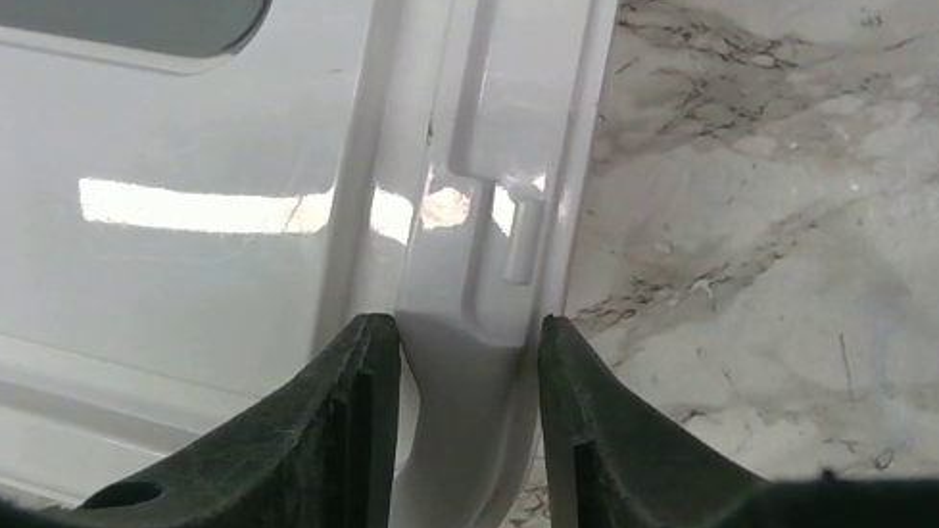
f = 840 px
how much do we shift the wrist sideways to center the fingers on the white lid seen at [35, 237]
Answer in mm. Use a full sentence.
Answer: For the fingers to line up with the white lid seen at [35, 237], the hand should shift 83 mm to the left.
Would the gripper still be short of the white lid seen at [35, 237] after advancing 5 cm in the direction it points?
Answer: no
